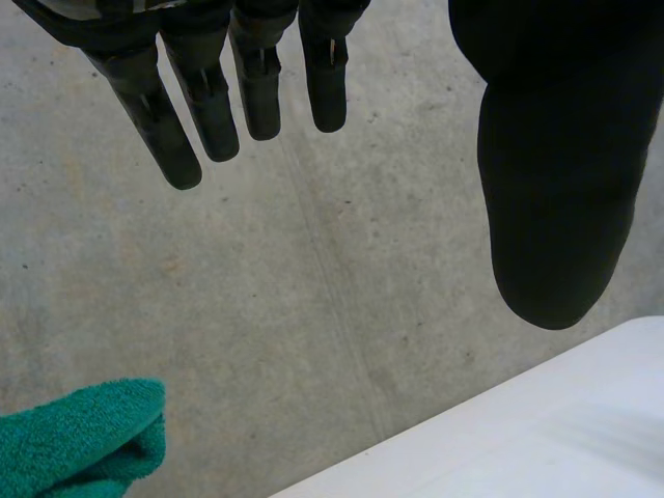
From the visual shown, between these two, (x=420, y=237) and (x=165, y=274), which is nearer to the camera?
(x=165, y=274)

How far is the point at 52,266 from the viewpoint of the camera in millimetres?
615

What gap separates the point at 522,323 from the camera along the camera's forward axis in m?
0.825

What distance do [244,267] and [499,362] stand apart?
528 millimetres

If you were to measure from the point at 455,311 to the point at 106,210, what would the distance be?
64.2 cm

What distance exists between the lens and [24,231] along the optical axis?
0.610 meters

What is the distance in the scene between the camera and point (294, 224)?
72.3cm

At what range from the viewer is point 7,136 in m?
0.617

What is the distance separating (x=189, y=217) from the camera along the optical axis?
0.676 meters

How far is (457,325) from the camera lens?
786 millimetres

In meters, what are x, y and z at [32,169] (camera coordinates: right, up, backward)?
(-0.463, 0.128, -0.621)

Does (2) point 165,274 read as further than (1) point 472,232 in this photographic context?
No

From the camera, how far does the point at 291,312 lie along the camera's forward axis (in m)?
0.704

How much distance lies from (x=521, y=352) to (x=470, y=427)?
0.783 feet

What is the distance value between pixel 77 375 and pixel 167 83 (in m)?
0.492

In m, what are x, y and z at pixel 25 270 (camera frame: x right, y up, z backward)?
(-0.462, -0.027, -0.605)
